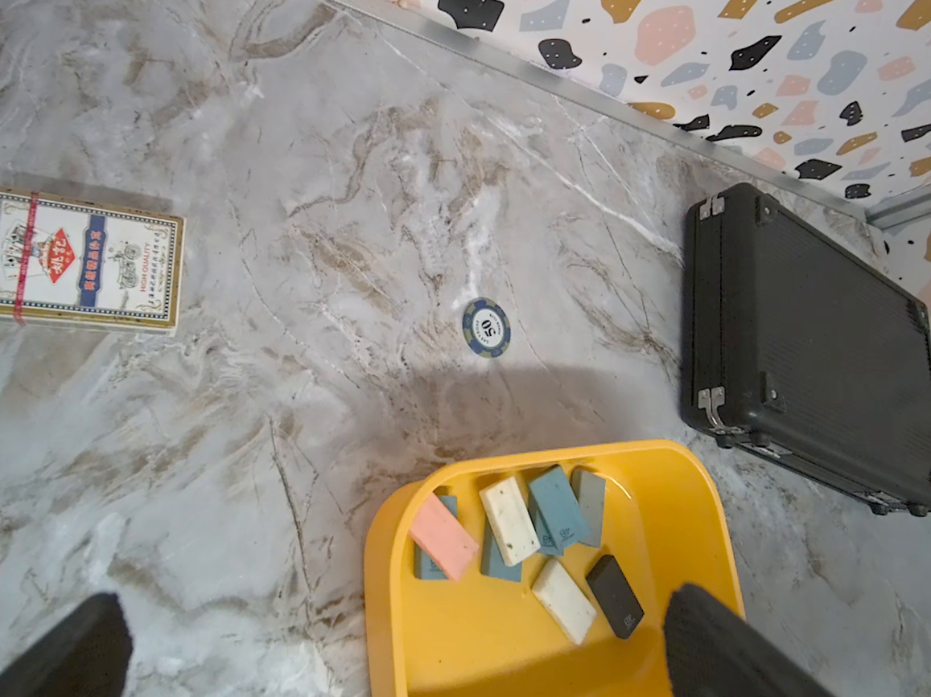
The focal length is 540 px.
Query: How much space is there between your fingertips and the dark eraser located at (x=607, y=580)? Use cm. Just the number.
Result: 33.1
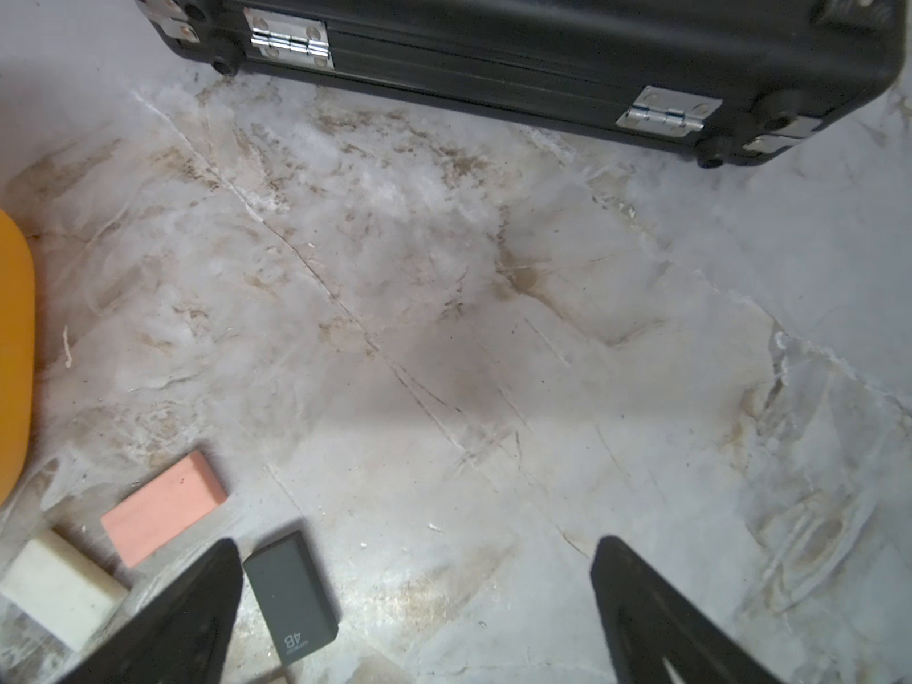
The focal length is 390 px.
Query: How much space is there between your fingertips and the pink eraser located at (x=182, y=495)? Use cm. Just the number.
Result: 12.5
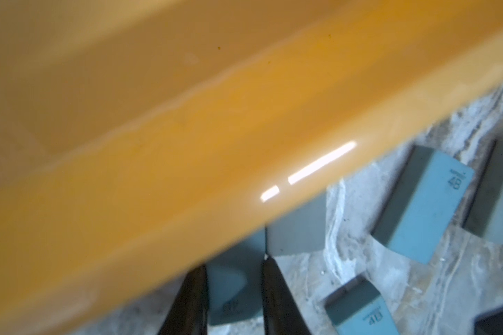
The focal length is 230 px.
Query: How much space is there between your fingertips and the grey eraser located at (x=296, y=234)? Use cm. Just the number.
Result: 2.9
